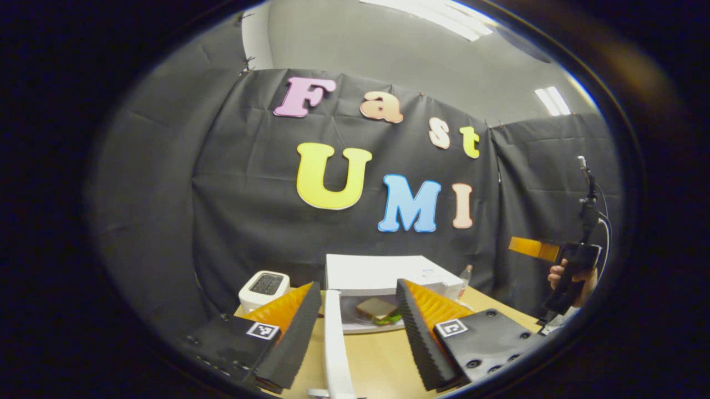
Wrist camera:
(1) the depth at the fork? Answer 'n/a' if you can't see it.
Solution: n/a
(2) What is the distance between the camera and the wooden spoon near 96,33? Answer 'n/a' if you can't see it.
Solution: n/a
(3) Point to the sandwich. Answer 'n/a' if you can't see it.
Solution: 379,310
